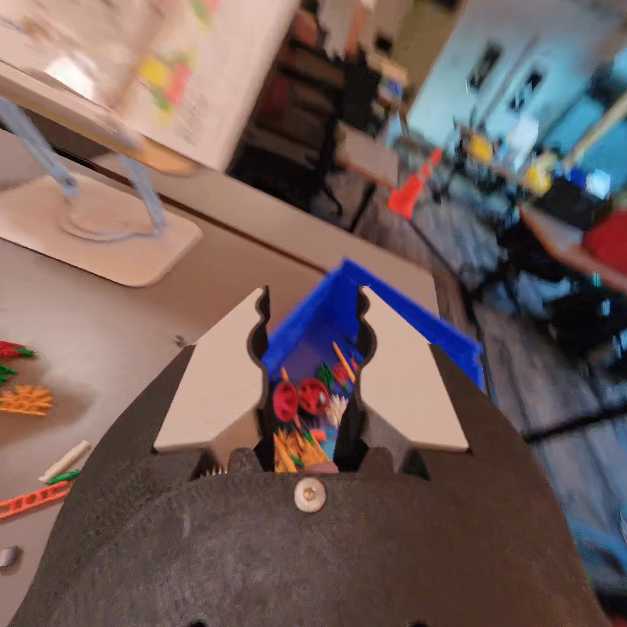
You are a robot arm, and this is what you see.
From where the picture was taken, the blue bin at x=417, y=317 is about 13.8 inches away.
The scene depth at point x=226, y=62 is 9.4 inches.
From the lens, point x=230, y=305 is about 14.6 inches away.
Looking at point x=561, y=103 and point x=492, y=544, what sits nearer the lens is point x=492, y=544.
